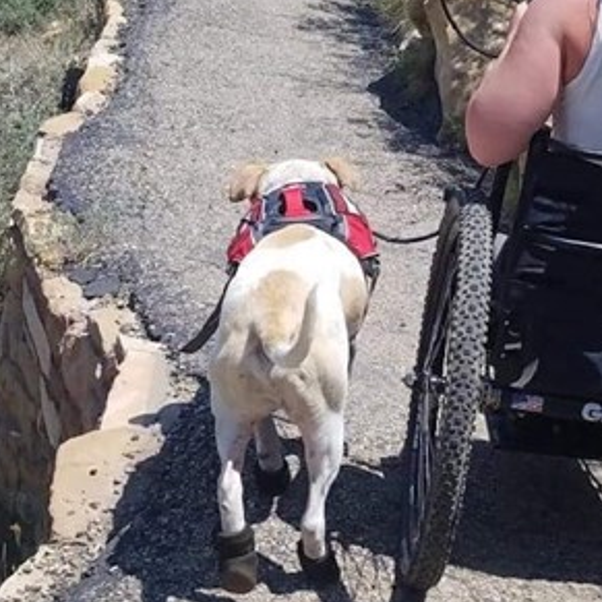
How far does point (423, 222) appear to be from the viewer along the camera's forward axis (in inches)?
289

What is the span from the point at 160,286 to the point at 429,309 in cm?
224

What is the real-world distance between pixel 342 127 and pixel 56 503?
4.49 metres

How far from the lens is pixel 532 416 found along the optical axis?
13.3 ft

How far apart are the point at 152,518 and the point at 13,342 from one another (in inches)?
110

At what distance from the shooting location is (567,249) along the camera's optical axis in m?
3.52

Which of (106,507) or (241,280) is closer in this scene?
(241,280)

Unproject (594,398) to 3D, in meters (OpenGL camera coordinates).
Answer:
(0.74, -0.25, -3.73)

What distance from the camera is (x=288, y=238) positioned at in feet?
12.8

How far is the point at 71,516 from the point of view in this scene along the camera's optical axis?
4457mm

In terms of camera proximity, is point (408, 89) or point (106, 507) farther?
point (408, 89)

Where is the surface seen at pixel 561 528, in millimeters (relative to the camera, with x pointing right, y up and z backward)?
(761, -664, -4330)

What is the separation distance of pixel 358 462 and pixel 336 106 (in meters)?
4.54

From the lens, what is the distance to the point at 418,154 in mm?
8212

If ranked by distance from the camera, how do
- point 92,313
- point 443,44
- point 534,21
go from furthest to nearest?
point 443,44 > point 92,313 > point 534,21

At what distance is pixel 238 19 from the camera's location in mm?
10451

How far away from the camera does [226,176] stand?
25.1 ft

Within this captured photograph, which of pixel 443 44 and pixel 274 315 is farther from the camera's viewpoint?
pixel 443 44

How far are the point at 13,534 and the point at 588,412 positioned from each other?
327 centimetres

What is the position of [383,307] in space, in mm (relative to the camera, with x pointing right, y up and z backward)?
(345, -25, -6175)

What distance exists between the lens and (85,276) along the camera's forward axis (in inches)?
255

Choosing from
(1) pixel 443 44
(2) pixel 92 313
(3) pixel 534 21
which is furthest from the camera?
(1) pixel 443 44

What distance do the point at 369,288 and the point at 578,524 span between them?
94 centimetres
